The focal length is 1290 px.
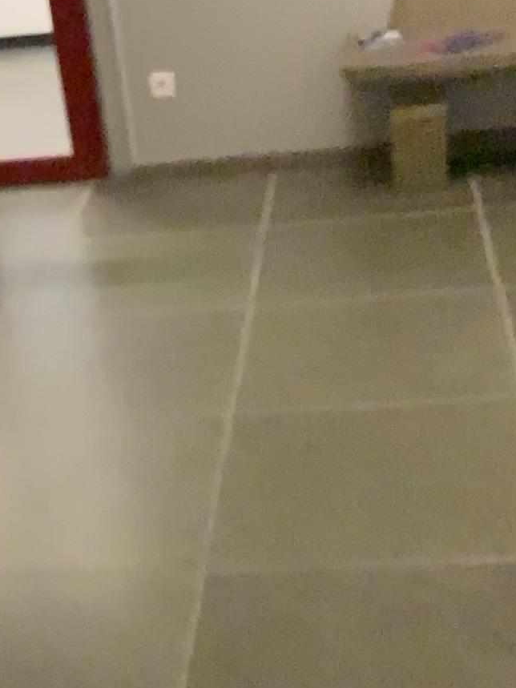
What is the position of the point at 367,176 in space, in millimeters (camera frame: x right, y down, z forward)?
(384, -585, 4656)

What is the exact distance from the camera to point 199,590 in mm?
2404

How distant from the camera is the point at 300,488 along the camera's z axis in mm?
2715

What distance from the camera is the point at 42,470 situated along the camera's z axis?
9.50 ft

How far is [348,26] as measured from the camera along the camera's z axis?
15.3 feet

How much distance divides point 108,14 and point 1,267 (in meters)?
1.10

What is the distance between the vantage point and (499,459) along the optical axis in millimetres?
2755

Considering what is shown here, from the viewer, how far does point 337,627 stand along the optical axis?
7.42ft

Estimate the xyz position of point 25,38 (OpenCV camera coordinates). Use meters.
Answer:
(-0.88, -1.15, 4.99)

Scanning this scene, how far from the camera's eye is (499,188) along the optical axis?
4.38 m

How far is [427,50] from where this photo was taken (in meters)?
4.32

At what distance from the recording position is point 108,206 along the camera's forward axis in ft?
15.3

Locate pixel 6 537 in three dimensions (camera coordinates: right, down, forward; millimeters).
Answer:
(-524, 401, 2649)
